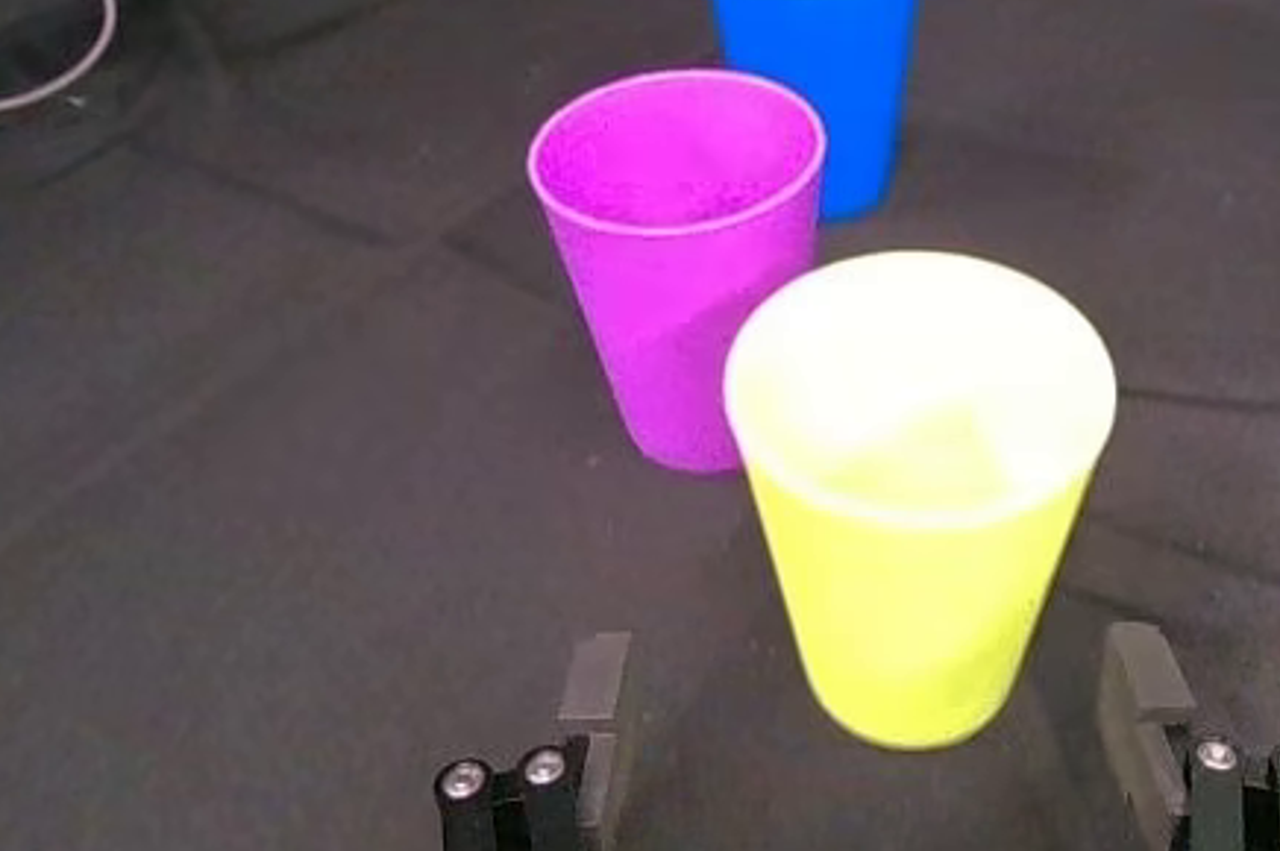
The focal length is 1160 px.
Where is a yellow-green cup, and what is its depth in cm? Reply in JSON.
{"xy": [917, 394], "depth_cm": 22.3}
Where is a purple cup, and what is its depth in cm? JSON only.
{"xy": [676, 180], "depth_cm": 28.5}
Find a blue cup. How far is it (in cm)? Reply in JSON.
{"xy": [832, 24], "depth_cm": 31.0}
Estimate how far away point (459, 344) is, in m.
0.326
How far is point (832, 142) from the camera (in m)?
0.339
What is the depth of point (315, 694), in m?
0.242
